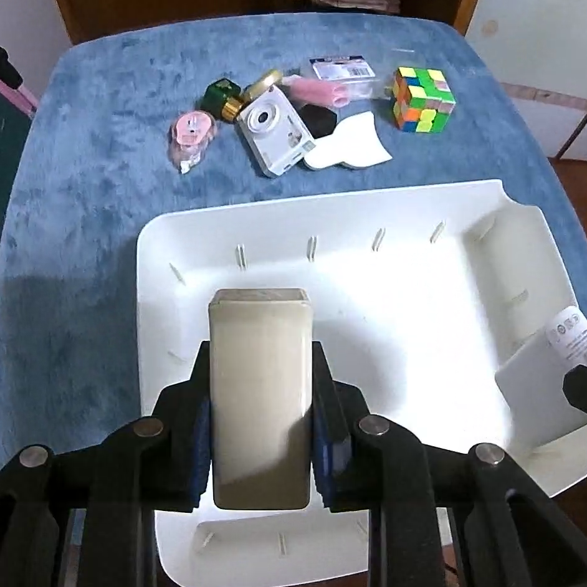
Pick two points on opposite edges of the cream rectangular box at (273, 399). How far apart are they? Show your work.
Physical span ≈ 2.6 cm
Edges: (210, 399), (312, 399)
Apparent span = 312 - 210 = 102 px
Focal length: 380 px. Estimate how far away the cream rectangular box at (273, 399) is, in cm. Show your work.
Distance from the camera = focal length × physical span / apparent span = 380 × 2.6 / 102 = 9.7 cm
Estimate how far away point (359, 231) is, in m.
0.297
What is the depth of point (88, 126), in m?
0.405
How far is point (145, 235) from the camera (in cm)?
24.4
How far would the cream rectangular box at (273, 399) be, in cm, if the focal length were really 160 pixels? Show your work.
Distance from the camera = focal length × physical span / apparent span = 160 × 2.6 / 102 = 4.1 cm
